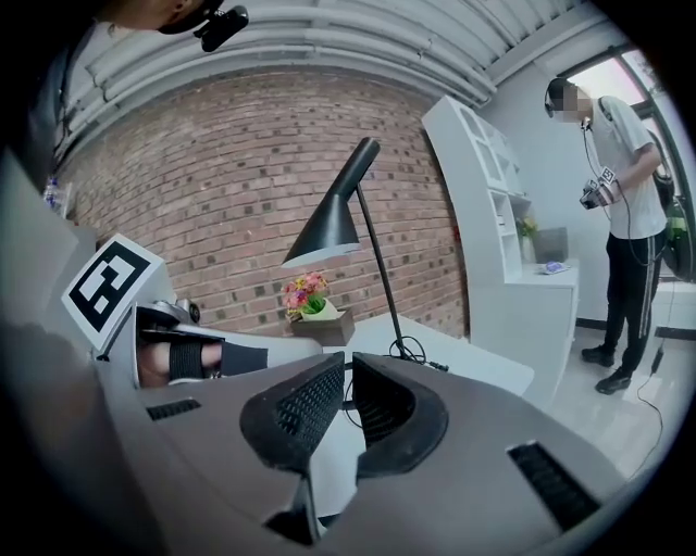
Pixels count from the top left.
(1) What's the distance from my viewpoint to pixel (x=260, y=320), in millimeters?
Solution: 625
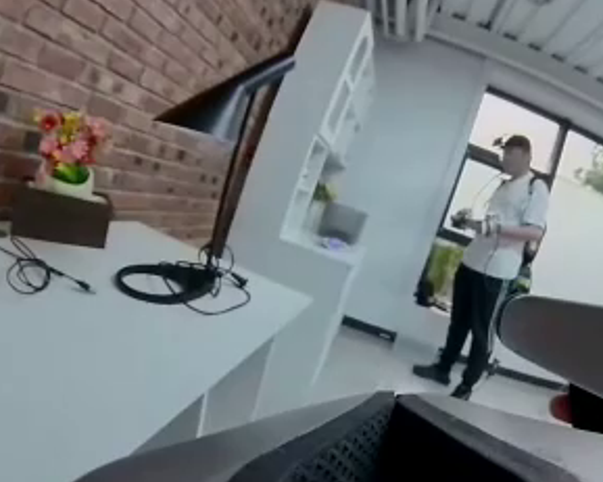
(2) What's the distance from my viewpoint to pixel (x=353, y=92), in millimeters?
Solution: 1585
